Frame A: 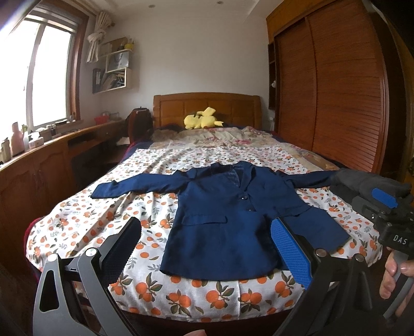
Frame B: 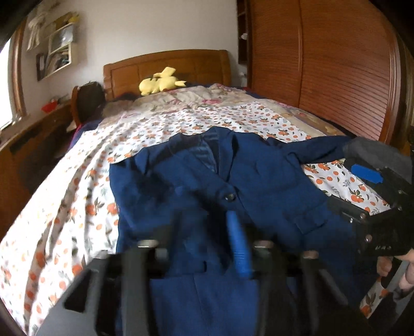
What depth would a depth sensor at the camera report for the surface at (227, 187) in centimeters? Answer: 36.2 centimetres
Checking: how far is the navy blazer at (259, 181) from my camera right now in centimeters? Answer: 37.8 centimetres
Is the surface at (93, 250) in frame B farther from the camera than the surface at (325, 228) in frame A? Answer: no
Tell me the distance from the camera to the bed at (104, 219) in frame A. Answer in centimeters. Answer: 43.2 centimetres
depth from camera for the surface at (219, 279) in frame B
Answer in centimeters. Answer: 19.1 centimetres
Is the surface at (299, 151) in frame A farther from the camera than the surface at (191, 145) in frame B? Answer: yes
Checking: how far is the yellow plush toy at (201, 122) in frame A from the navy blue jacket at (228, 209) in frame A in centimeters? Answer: 154.2 centimetres
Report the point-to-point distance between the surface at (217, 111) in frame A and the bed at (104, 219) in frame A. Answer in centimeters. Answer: 192.6 centimetres
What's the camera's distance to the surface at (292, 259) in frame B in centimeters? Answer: 6.8 centimetres
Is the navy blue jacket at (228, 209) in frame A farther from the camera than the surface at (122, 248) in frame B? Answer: yes
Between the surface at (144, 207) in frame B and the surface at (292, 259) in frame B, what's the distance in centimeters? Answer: 29.3 centimetres
